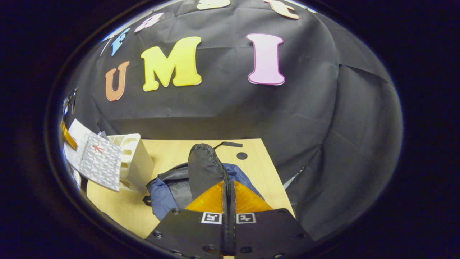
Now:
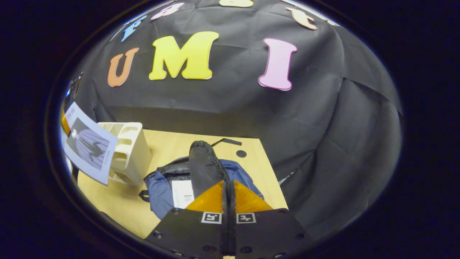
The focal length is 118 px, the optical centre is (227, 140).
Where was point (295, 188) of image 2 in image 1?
[306, 185]
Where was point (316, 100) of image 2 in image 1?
[314, 91]
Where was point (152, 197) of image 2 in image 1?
[154, 202]
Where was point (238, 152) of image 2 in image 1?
[238, 155]
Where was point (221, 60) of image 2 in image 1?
[208, 63]
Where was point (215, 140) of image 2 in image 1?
[215, 144]
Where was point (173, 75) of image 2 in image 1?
[165, 84]
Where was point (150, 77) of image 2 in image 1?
[144, 89]
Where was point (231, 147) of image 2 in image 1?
[232, 150]
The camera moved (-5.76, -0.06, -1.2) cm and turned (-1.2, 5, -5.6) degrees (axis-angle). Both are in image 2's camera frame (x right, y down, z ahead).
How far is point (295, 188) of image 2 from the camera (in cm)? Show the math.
Match in image 1: (306, 185)
Lens distortion: too large to triangulate
Estimated depth ≈ 82.0 cm
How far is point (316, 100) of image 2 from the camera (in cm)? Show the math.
Match in image 1: (314, 91)
Lens distortion: too large to triangulate
Estimated depth ≈ 50.1 cm
